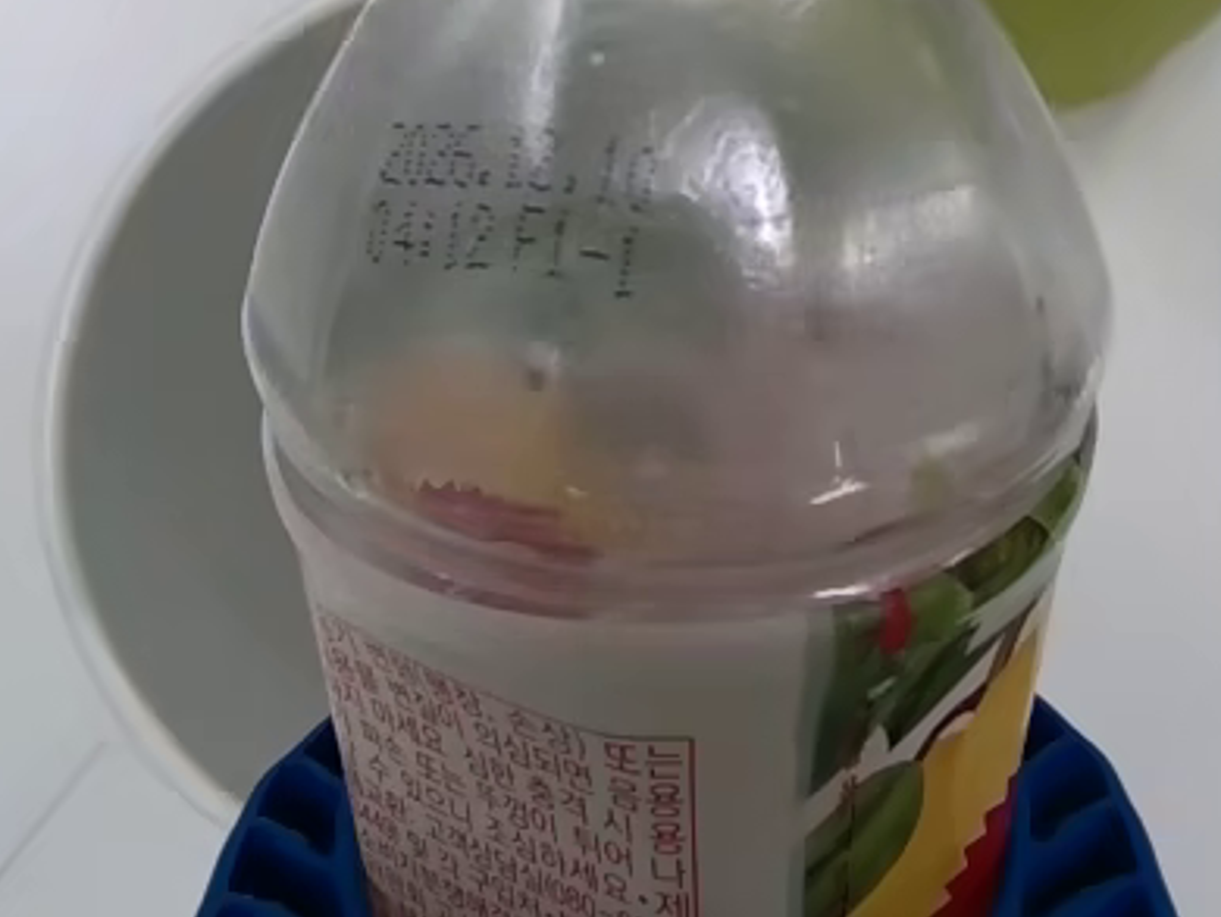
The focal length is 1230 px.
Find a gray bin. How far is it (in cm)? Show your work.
Location: (145, 436)
Edge pixels: (176, 749), (212, 93)
Size in pixels = √((212 − 176)² + (749 − 93)²) = 657 px
Actual size ≈ 13.8 cm
Depth = focal length × actual size / size in pixels = 1230 × 13.8 / 657 = 25.8 cm
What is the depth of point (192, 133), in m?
0.266
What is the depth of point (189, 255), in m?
0.285
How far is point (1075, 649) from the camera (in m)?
0.463
